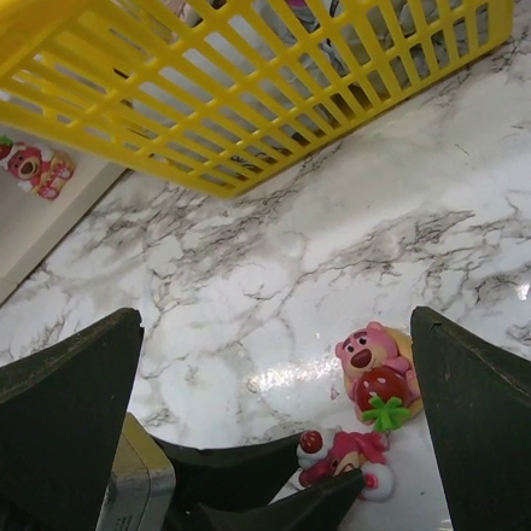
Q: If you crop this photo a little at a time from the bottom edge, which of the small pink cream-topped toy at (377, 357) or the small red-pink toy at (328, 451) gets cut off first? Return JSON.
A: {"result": "the small red-pink toy"}
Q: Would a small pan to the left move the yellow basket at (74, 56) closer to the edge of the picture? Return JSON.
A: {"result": "no"}
